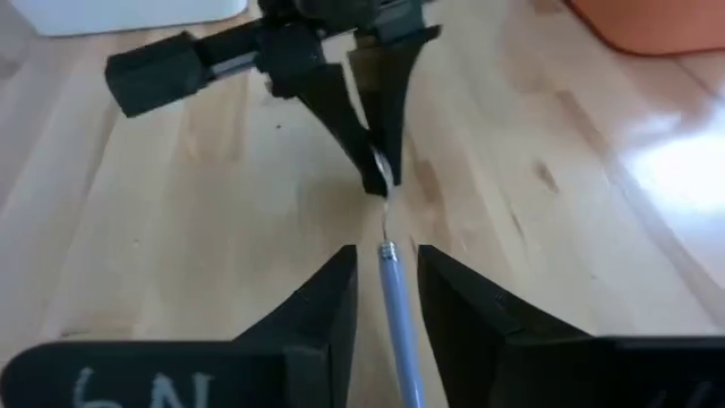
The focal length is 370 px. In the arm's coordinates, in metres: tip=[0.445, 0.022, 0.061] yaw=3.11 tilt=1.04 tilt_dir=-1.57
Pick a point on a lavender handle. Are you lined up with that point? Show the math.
Lavender handle: at (395, 306)
Going straight down, the gripper lands at: (392, 325)
Error right in the image ≈ 0.002 m
Error up in the image ≈ 0.007 m
Image right, in the arm's axes = (cos(yaw), sin(yaw)) = (cos(3.11), sin(3.11)) = (-1.000, 0.032)
Image up, in the arm's axes = (-sin(yaw), cos(yaw)) = (-0.032, -1.000)
Move = error right × image right + error up × image up = 0.002 × (-1.000, 0.032) + 0.007 × (-0.032, -1.000) = (-0.002, -0.007) m
Goal = tip + move = (0.445, 0.022) + (-0.002, -0.007) = (0.443, 0.015) m
Distance to move = √((-0.002)² + (-0.007)²) = 0.007 m
Lined up (within 0.02 m)? 0.007 < 0.02, so yes
